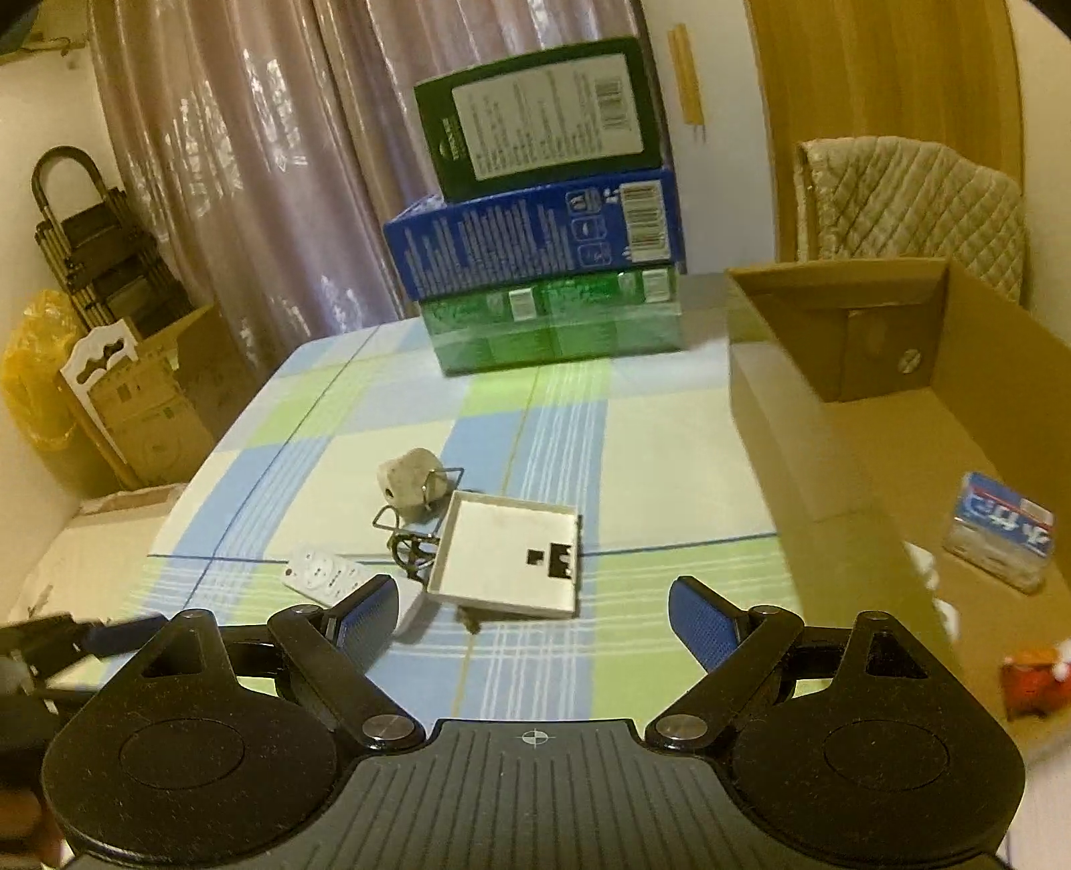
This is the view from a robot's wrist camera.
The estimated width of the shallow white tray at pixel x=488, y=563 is 0.089 m.
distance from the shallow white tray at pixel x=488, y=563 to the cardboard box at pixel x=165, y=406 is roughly 1.119 m
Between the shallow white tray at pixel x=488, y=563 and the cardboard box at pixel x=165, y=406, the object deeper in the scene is the cardboard box.
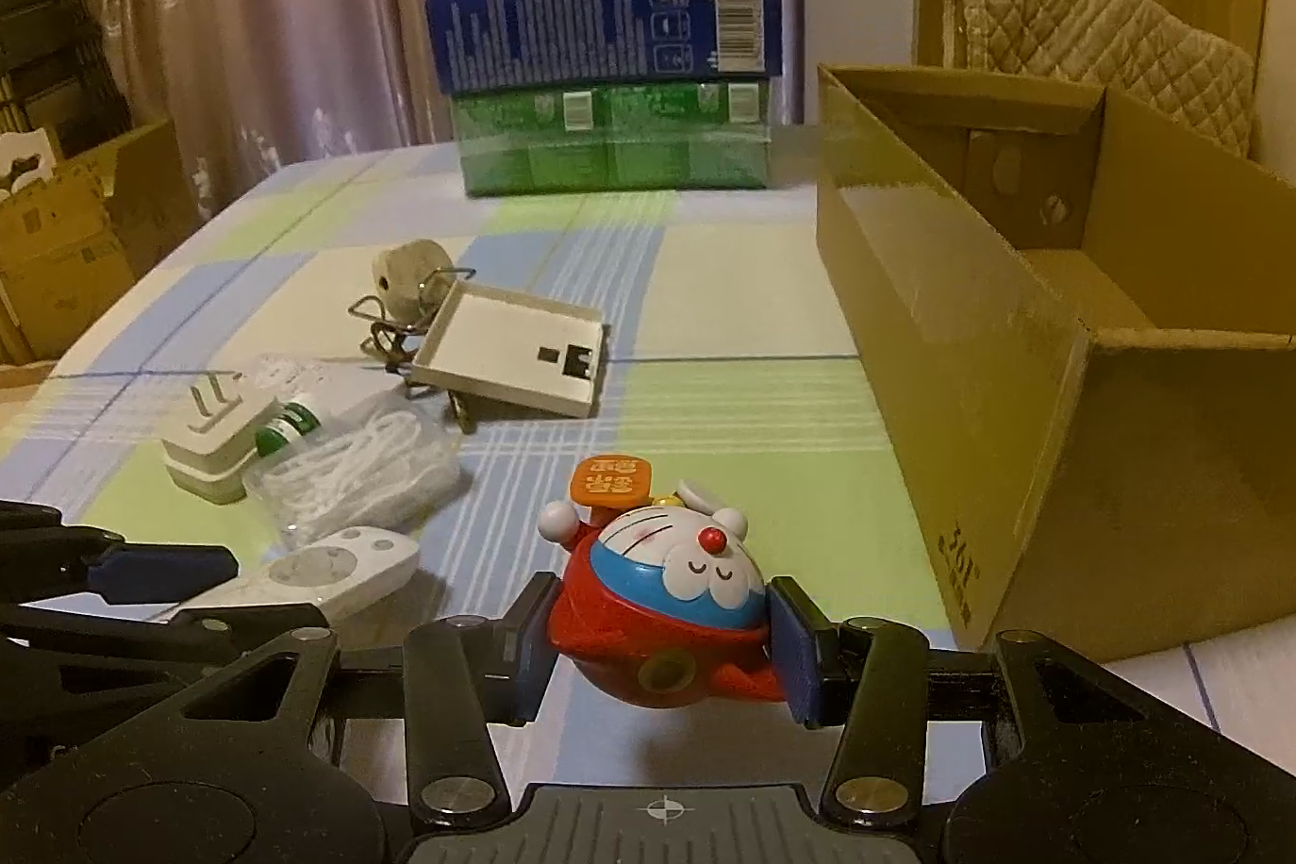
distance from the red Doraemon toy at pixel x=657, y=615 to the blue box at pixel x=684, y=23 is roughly 0.483 m
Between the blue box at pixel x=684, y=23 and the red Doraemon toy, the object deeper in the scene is the blue box.
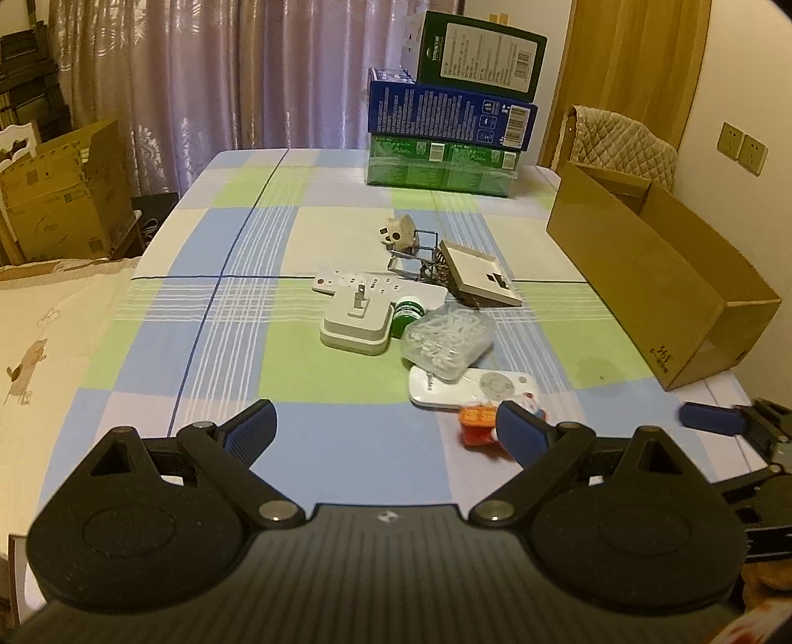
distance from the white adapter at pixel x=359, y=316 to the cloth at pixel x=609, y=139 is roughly 0.804 m
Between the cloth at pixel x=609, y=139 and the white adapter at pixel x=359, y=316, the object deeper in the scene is the cloth.
